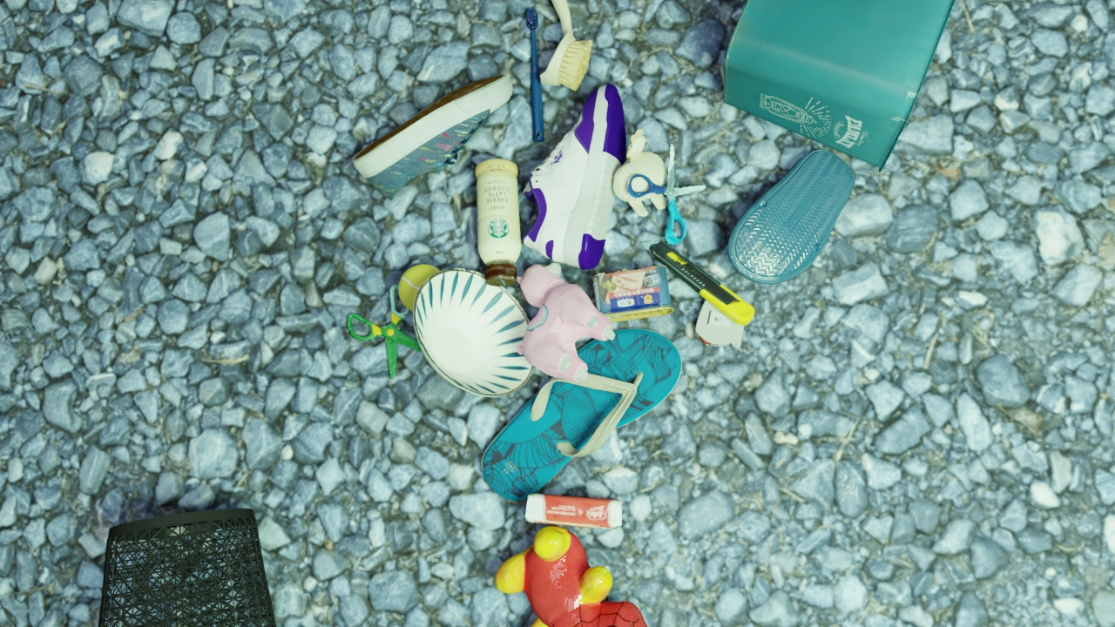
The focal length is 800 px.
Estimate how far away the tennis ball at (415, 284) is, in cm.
104.0
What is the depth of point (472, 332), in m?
0.971
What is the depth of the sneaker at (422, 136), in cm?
107.2
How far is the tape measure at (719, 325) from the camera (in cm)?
101.6
